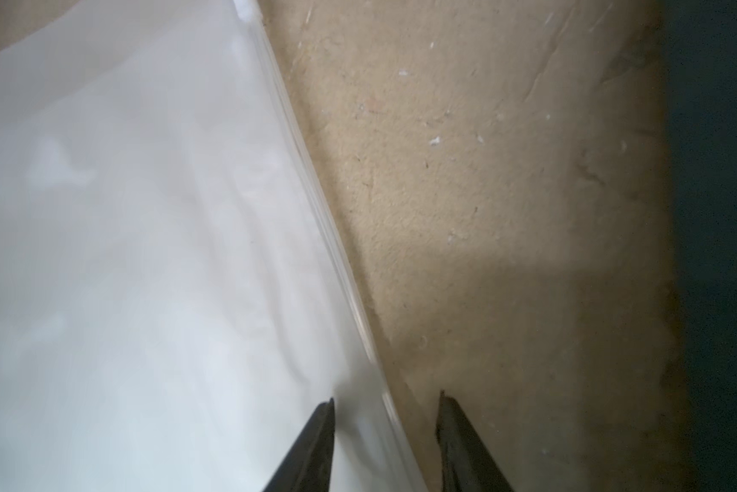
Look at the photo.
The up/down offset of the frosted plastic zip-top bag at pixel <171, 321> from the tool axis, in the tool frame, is 0.02 m up.
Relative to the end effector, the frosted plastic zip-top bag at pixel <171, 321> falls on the left.
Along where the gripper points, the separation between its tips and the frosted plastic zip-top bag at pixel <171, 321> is 0.02 m.
